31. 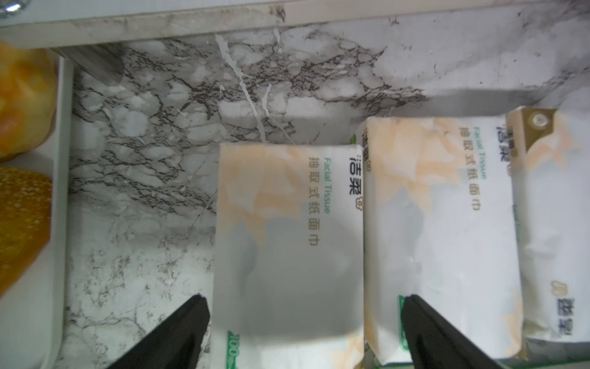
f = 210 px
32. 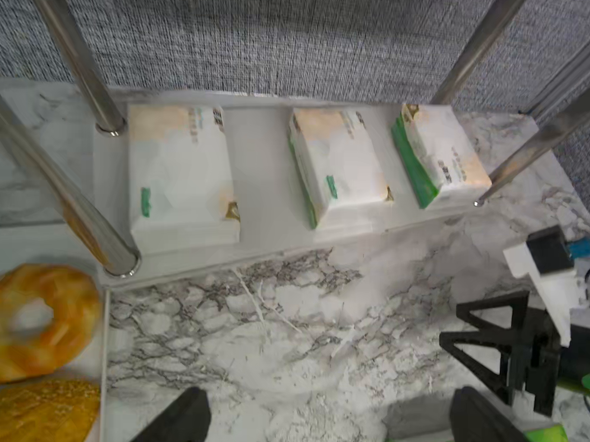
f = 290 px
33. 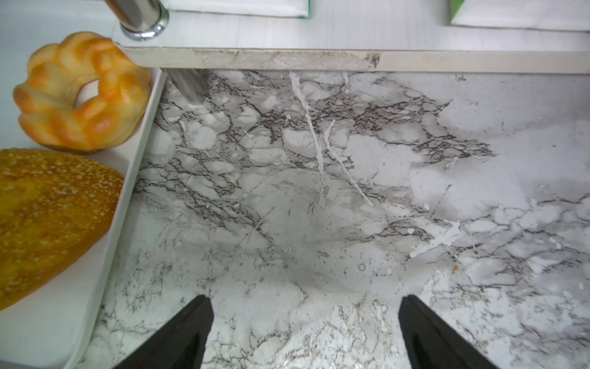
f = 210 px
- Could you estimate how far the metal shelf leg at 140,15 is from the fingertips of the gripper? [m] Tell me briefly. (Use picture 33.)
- Estimated at 0.175 meters.
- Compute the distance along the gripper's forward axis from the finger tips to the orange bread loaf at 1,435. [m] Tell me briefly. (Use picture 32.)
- 0.067 meters forward.
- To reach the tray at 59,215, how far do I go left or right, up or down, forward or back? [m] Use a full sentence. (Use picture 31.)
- The tray at 59,215 is 0.175 meters left, 0.004 meters up and 0.063 meters forward.
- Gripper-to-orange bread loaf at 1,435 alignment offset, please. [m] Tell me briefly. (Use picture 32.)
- Move 0.241 meters left and 0.133 meters down.
